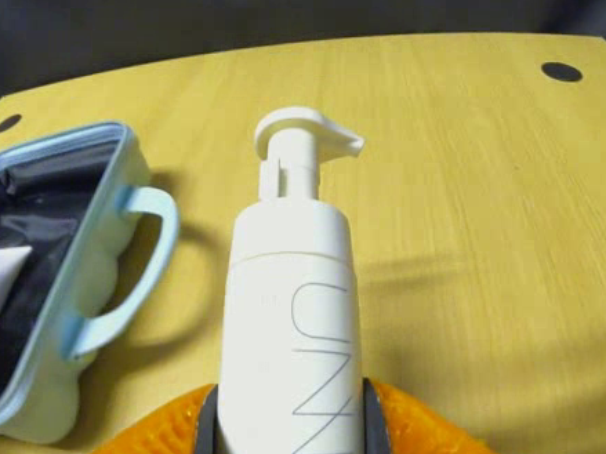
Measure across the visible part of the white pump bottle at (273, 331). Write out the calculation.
Physical size ≈ 4.2 cm
Edge pixels: (222, 331), (358, 331)
Size in the image = 358 - 222 = 136 px
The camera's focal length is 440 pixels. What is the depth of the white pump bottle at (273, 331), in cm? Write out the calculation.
Depth = focal length · physical size / size in the image = 440 · 4.2 / 136 = 13.6 cm
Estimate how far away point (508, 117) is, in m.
0.446
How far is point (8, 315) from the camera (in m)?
0.344
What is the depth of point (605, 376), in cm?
22.5
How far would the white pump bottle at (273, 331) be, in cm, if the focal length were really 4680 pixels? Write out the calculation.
Depth = focal length · physical size / size in the image = 4680 · 4.2 / 136 = 144.5 cm
